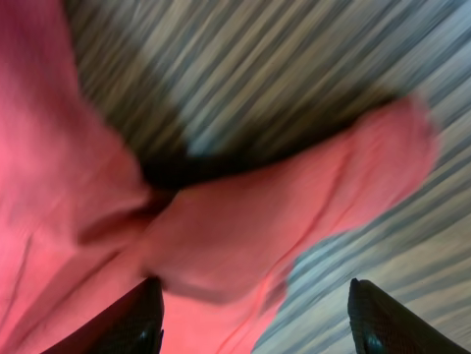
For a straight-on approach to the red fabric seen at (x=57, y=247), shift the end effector 6.4 centimetres to the left and 1.0 centimetres up.
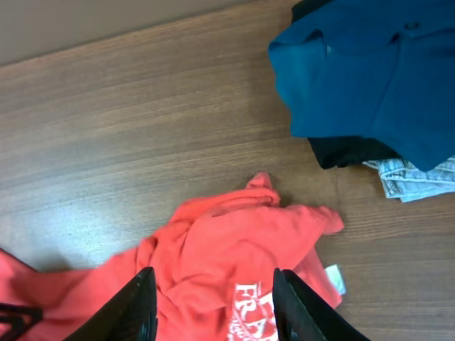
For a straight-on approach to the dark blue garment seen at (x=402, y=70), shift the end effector 18.2 centimetres to the right and 3.4 centimetres up.
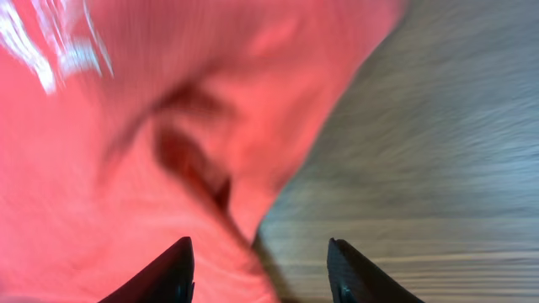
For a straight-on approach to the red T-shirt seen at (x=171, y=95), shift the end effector 4.4 centimetres to the left and 4.2 centimetres up.
